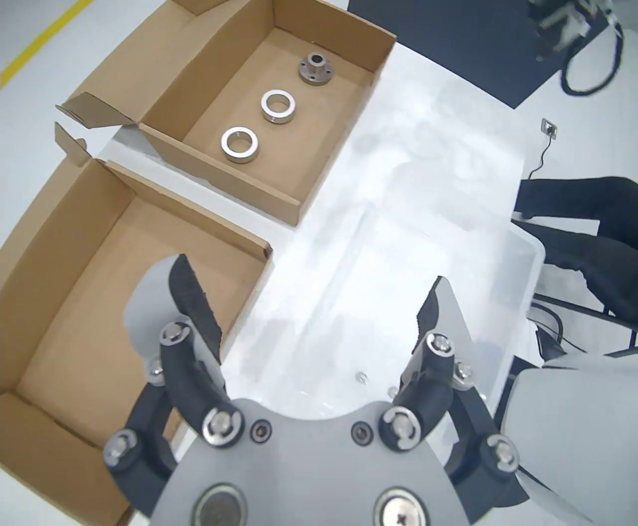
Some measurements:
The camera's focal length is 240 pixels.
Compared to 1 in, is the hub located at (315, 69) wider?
Yes
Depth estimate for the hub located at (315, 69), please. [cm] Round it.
36
